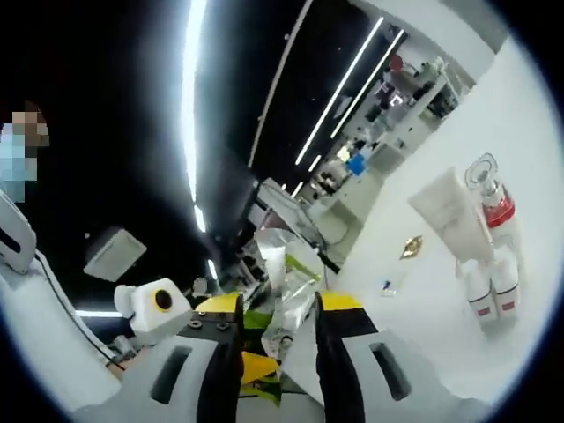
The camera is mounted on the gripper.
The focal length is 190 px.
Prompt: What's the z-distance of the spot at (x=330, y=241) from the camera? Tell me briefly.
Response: 11.7 feet.

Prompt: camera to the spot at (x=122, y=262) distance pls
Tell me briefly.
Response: Close to 6.9 feet.

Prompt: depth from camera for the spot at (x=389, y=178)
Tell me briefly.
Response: 3.4 feet, roughly.

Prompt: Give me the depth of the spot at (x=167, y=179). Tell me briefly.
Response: Maybe 7.7 feet.

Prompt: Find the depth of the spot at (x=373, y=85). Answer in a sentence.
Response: It's 12.0 feet away.

